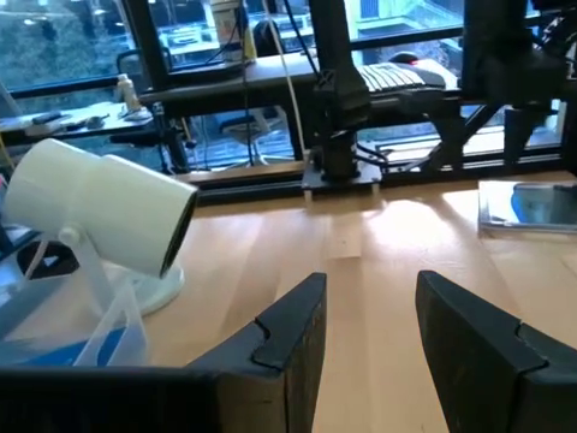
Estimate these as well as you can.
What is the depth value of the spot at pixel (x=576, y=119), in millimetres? The spot at pixel (x=576, y=119) sits about 550 mm away.
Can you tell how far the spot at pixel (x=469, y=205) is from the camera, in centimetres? About 53.6 cm from the camera.
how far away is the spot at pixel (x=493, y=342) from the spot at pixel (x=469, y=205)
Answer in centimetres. I'd say 52.8 cm.
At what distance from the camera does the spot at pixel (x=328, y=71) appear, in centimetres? About 56.3 cm from the camera.
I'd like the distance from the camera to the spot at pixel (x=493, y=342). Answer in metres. 0.061 m from the camera.
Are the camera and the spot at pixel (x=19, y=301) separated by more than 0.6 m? no
